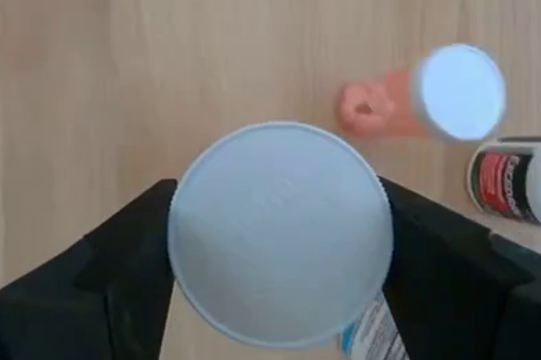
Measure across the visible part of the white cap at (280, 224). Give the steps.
Real span ≈ 4.0 cm
Edge pixels: (280, 122), (280, 346)
Apparent span = 346 - 122 = 224 px
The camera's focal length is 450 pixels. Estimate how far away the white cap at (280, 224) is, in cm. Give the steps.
Distance = focal length × real span / apparent span = 450 × 4.0 / 224 = 8.0 cm
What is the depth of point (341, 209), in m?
0.082
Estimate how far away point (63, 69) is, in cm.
30.1
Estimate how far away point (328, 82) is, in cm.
17.1
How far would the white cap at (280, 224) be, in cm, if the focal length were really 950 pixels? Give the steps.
Distance = focal length × real span / apparent span = 950 × 4.0 / 224 = 17.0 cm
